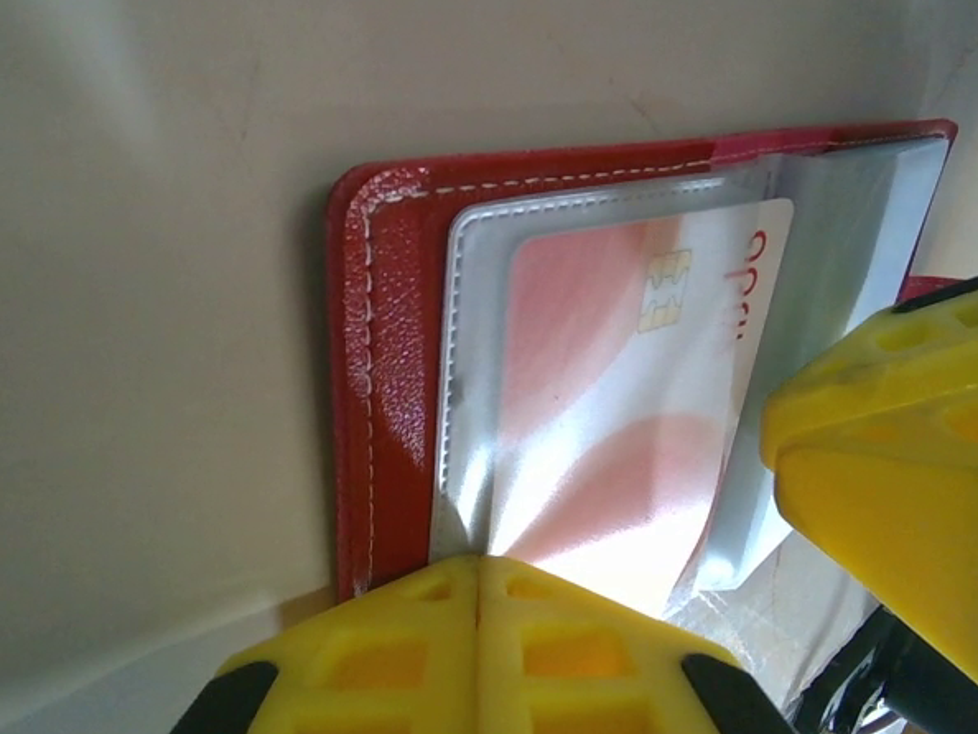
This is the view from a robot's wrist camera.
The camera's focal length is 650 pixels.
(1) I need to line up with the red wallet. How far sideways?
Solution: 0.9 centimeters to the left.
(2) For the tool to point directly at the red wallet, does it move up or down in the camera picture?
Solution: Up.
